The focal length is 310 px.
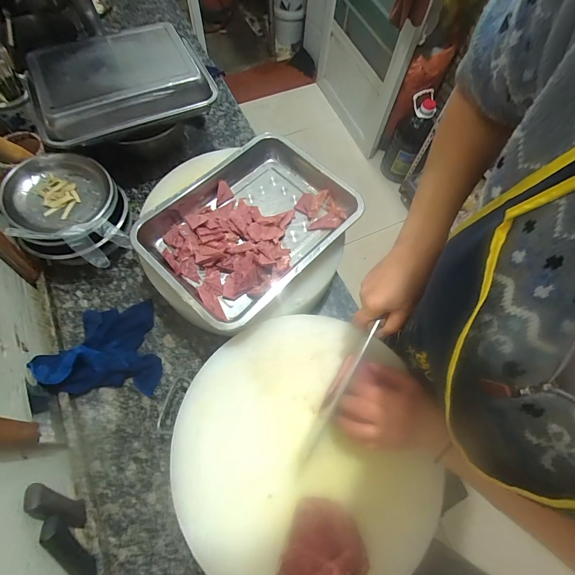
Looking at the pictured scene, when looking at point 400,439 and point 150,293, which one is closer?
point 400,439

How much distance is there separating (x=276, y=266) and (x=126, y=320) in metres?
0.306

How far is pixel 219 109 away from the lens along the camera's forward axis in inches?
32.58

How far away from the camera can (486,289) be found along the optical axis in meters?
0.204

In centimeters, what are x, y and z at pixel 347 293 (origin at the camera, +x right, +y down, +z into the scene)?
(12.2, 1.2, 63.8)

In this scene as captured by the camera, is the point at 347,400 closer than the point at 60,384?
Yes

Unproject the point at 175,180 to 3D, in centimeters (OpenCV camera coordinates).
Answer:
(-21.7, -20.6, 60.7)

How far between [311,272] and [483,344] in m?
0.316

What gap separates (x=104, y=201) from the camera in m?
0.616

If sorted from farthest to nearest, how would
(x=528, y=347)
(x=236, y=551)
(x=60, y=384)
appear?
(x=60, y=384)
(x=236, y=551)
(x=528, y=347)

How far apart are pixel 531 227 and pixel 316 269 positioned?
34.9 cm

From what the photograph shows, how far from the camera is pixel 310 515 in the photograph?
0.367m

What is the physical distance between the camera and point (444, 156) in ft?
1.156

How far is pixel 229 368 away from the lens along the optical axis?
473 millimetres

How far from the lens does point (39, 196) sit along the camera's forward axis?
23.43 inches

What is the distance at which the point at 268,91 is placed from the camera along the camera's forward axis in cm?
200.5

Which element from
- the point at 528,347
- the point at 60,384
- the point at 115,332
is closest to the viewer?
the point at 528,347

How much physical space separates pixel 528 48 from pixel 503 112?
0.085 metres

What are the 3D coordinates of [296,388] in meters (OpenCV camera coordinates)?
(0.013, 0.151, 0.469)

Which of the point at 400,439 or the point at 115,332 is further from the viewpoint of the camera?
the point at 115,332

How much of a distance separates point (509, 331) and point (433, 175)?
0.718 feet

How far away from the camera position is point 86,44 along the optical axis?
2.058ft

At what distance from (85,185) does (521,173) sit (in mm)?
702
